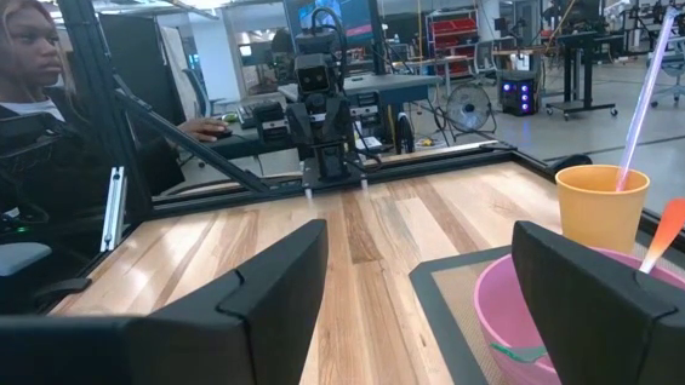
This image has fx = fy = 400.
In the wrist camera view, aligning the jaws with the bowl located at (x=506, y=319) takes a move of 8.7 cm right and 16.7 cm down.
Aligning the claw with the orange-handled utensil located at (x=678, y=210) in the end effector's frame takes 22.6 cm right and 8.6 cm down.
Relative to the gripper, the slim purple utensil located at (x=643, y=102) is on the right.
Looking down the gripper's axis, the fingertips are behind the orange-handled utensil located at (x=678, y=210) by 18.8 cm.
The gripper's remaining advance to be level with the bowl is 15.7 cm.
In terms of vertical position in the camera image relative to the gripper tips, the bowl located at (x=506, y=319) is further down.
